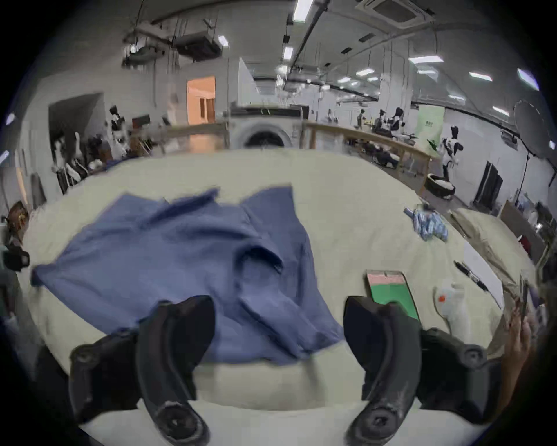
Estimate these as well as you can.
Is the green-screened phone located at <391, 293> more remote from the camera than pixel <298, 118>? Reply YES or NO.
NO
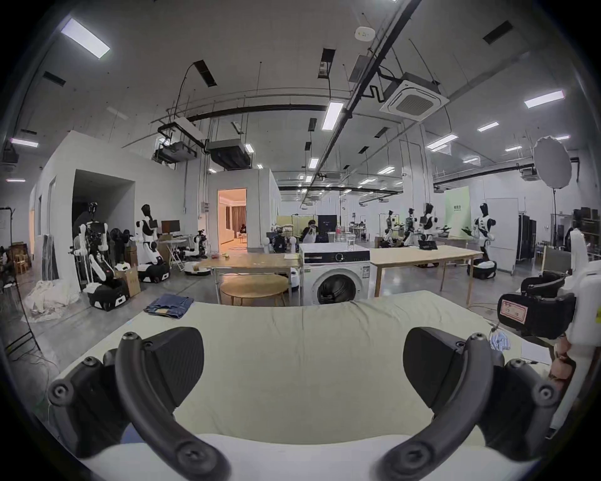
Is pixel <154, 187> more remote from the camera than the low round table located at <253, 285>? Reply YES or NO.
YES
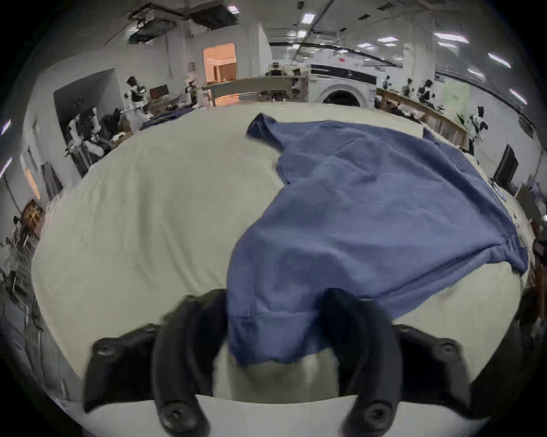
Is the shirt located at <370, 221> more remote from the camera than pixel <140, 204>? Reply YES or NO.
NO
